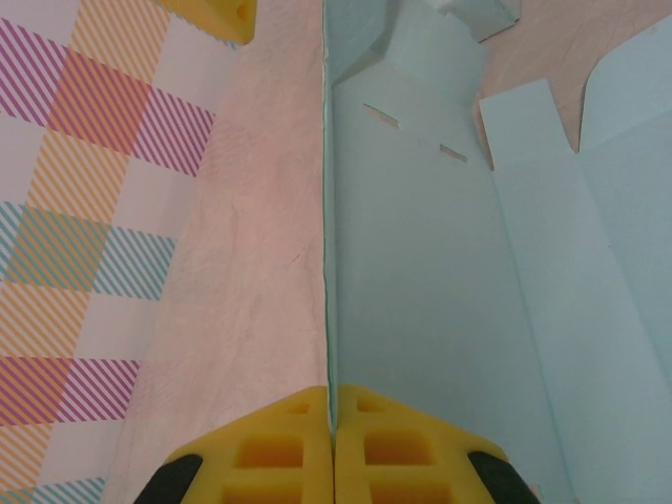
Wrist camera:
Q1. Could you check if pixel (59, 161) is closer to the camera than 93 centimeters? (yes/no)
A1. yes

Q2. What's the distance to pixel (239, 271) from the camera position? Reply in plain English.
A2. The z-distance from the camera to pixel (239, 271) is 0.406 meters.

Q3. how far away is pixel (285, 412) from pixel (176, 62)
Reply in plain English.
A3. Measured in 3D, the distance from pixel (176, 62) to pixel (285, 412) is 0.530 meters.

